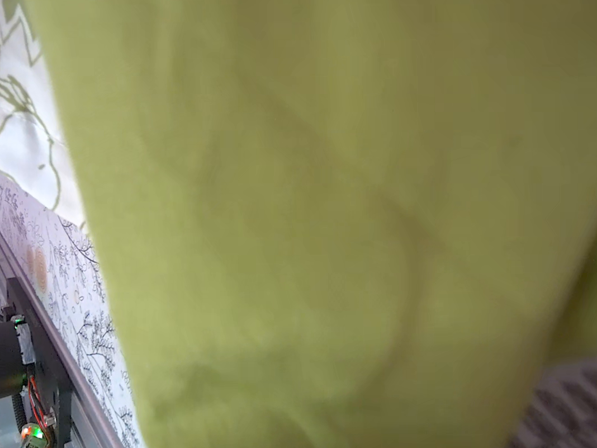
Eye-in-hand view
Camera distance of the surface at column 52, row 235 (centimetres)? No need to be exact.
26 centimeters.

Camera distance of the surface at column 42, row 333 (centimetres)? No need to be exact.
28 centimeters.

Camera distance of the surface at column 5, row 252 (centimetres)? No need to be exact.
39 centimeters.

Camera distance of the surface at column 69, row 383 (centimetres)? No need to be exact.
24 centimeters.

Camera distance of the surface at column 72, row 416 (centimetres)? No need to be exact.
24 centimeters.

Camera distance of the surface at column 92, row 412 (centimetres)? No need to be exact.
22 centimeters.

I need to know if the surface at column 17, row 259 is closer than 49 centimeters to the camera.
Yes.

